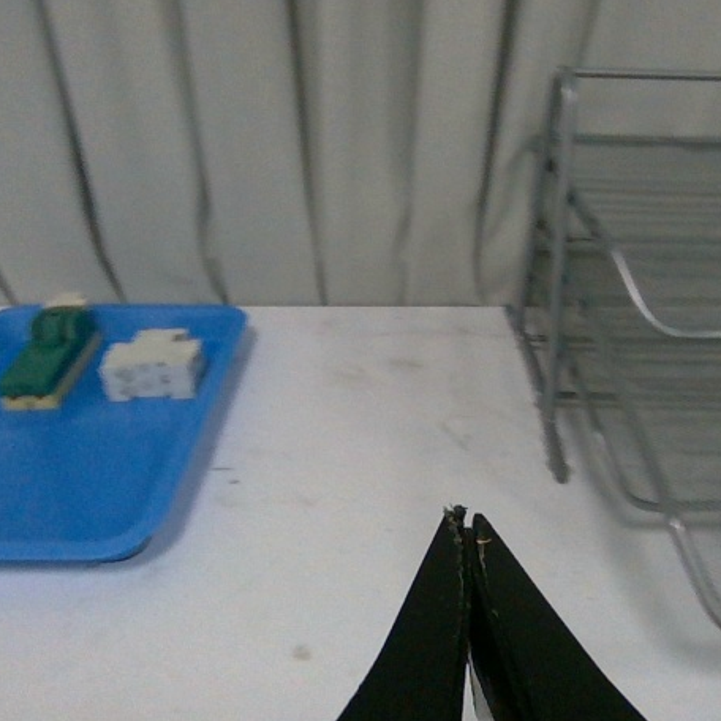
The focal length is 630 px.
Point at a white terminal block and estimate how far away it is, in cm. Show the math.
Pixel: (154, 366)
Edges: (101, 365), (202, 363)
Size in pixels = √((202 - 101)² + (365 - 363)²) = 101 px
True size ≈ 8.5 cm
Depth = focal length × true size / size in pixels = 630 × 8.5 / 101 = 53.0 cm
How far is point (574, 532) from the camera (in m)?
0.434
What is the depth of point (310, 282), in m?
0.693
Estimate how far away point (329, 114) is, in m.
0.585
